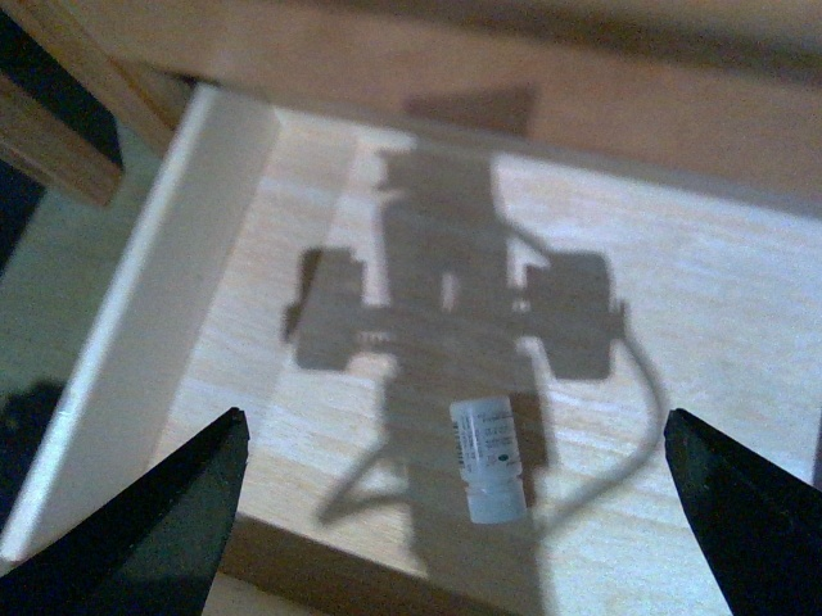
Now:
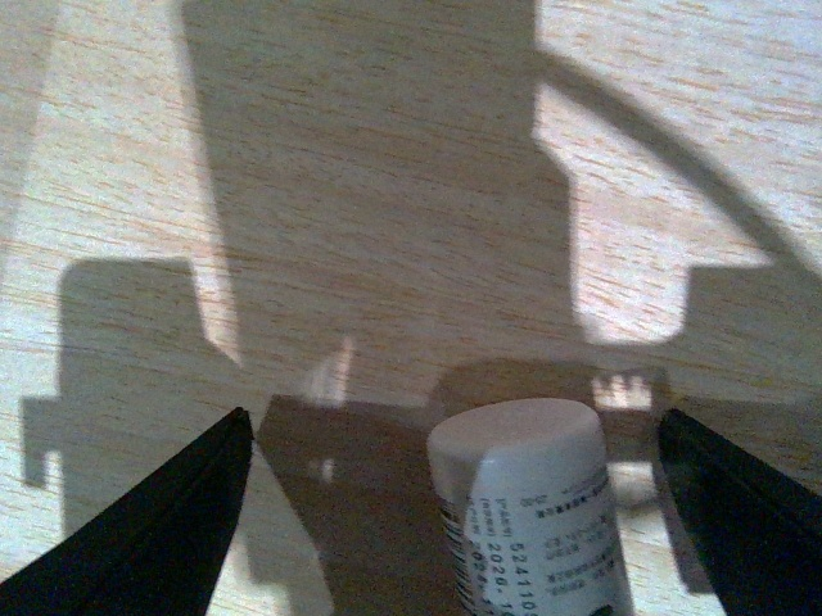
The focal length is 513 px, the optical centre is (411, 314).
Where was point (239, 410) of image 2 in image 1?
on the gripper
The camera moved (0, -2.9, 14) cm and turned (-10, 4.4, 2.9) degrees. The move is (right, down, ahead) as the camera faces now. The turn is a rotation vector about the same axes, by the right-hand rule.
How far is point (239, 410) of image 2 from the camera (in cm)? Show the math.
Match in image 1: it moves with the camera, so can't triangulate
Depth ≈ 9.8 cm
